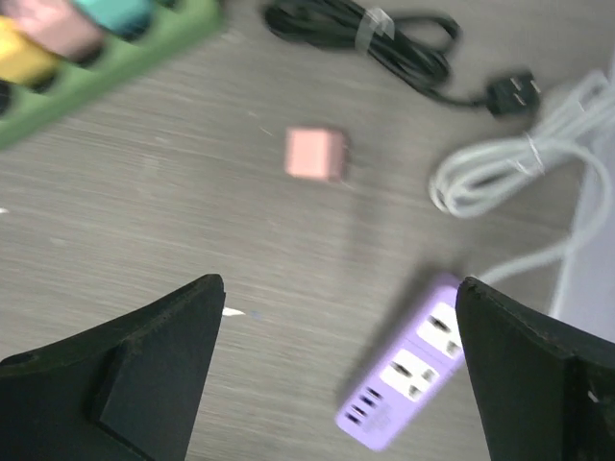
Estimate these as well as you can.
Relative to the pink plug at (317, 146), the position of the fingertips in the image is lower.
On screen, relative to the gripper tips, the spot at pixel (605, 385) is lower.
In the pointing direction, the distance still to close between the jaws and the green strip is 269 millimetres.
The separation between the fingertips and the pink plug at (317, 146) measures 212 millimetres.
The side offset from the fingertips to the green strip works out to 125 millimetres left.
